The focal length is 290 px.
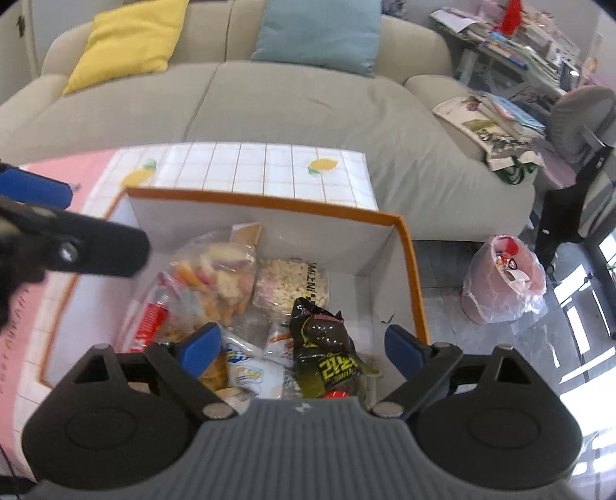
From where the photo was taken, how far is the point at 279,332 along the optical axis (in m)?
0.273

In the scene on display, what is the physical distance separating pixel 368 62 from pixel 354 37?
0.110 metres

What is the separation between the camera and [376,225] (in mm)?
287

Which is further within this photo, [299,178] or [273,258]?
[299,178]

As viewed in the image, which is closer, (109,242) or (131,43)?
(109,242)

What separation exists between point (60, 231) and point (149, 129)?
0.613 meters

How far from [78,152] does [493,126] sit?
1099 millimetres

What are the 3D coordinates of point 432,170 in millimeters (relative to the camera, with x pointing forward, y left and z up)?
(627, -307, 216)

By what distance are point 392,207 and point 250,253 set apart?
507 mm

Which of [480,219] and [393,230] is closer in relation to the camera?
[393,230]

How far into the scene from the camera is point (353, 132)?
0.588m

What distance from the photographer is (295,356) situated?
0.238 m

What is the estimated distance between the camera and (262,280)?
29.7 centimetres

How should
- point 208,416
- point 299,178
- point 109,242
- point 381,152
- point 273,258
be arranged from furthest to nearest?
point 381,152 → point 299,178 → point 273,258 → point 109,242 → point 208,416

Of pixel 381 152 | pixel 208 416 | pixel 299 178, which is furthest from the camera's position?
pixel 381 152

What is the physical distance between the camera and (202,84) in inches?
27.19

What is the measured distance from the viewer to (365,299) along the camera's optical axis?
1.113 ft

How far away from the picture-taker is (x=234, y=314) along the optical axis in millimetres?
246

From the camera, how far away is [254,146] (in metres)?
0.510

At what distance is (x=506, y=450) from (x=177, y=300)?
230 mm

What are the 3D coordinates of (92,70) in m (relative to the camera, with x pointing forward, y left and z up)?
(0.621, 0.736, 0.660)

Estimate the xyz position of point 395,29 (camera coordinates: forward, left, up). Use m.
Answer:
(0.852, -0.369, 0.947)

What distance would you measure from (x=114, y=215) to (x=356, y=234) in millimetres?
249
